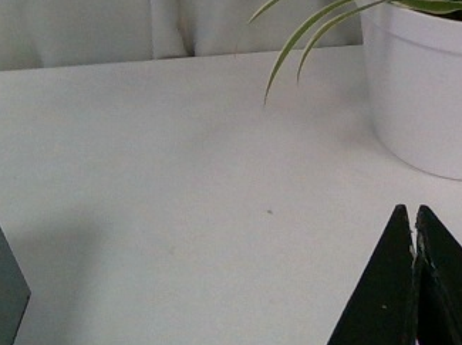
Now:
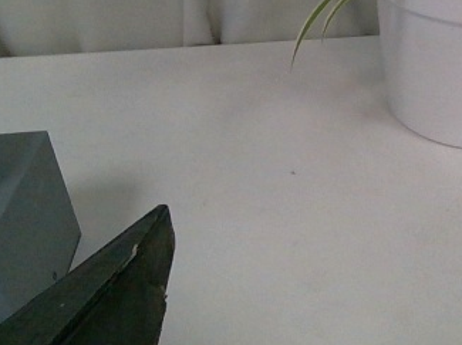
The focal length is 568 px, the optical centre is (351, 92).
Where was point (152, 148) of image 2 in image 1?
[115, 183]
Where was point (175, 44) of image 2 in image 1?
[144, 57]
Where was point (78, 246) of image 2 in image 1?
[27, 309]
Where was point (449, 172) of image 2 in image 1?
[441, 209]
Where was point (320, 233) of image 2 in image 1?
[299, 287]
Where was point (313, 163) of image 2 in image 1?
[292, 200]
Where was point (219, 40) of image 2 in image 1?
[193, 52]
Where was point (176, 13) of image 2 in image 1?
[144, 25]
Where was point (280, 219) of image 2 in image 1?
[255, 270]
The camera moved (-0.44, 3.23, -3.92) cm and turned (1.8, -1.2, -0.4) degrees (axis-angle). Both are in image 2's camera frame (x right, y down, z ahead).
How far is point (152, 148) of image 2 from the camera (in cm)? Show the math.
In image 1: (115, 183)
Lens distortion: small
Corrected for the turn = (115, 183) rotated by (-1.8, 1.2, 0.4) degrees = (127, 199)
Shift in y = 199 - 148 = 51 px
Pixels from centre = 199 - 92 = 107 px
Depth = (focal length · move down - pixels from centre · move ahead) / shift = (568 · 3.23 - 107 · (-3.92)) / 51 = (1834.64 - (-419.44)) / 51 = 2254.08 / 51 = 44.2 cm
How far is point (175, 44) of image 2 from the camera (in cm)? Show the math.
In image 1: (144, 57)
Lens distortion: small
Corrected for the turn = (144, 57) rotated by (-1.8, 1.2, 0.4) degrees = (158, 74)
Shift in y = 74 - 44 = 30 px
Pixels from centre = 74 - 92 = -18 px
Depth = (focal length · move down - pixels from centre · move ahead) / shift = (568 · 3.23 - (-18) · (-3.92)) / 30 = (1834.64 - 70.56) / 30 = 1764.08 / 30 = 58.8 cm
